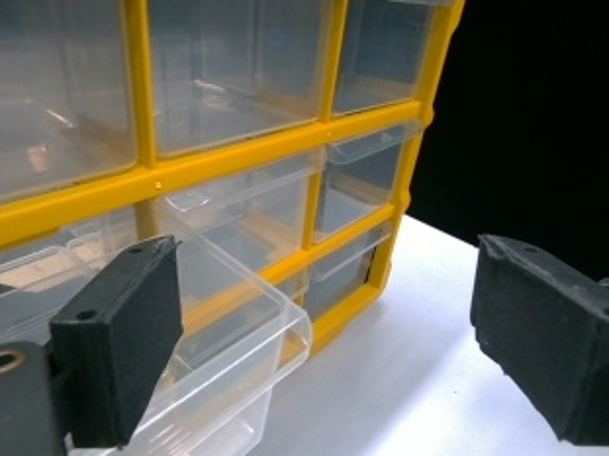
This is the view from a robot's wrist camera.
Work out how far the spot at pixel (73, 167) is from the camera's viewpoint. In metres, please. 0.160
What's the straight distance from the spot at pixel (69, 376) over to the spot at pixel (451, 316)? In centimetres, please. 44.0
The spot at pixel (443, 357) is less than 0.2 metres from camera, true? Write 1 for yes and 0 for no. 0
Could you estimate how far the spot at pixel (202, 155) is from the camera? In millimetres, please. 202
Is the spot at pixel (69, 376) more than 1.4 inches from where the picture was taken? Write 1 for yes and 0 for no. 1
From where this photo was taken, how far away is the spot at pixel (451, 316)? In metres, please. 0.454
